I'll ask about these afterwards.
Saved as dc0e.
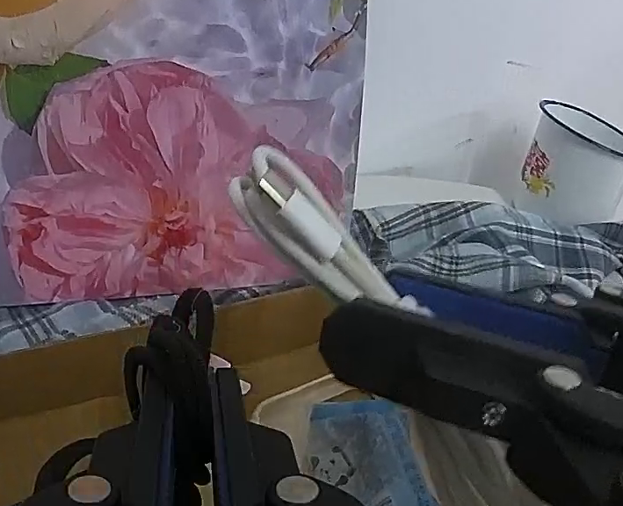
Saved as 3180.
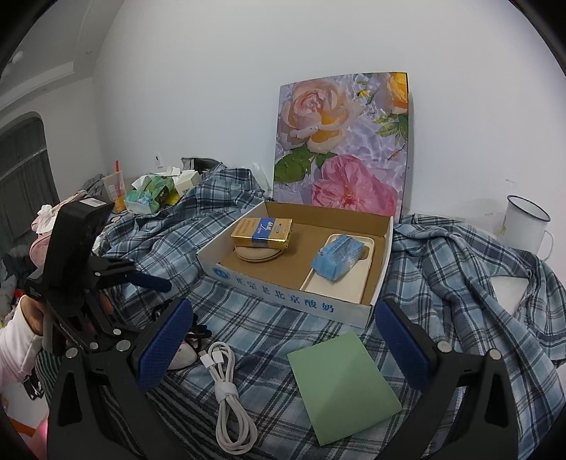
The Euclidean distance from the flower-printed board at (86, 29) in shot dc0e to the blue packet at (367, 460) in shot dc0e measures eight inches.
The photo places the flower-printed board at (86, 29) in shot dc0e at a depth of eight inches.
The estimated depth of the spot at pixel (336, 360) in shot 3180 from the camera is seven inches.
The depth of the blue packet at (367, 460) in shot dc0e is seven inches.
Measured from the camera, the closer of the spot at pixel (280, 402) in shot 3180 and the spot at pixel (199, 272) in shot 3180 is the spot at pixel (280, 402) in shot 3180.
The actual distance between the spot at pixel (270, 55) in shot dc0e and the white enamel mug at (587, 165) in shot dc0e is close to eleven inches.
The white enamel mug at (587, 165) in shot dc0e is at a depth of sixteen inches.
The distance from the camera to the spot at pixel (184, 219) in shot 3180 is nineteen inches.
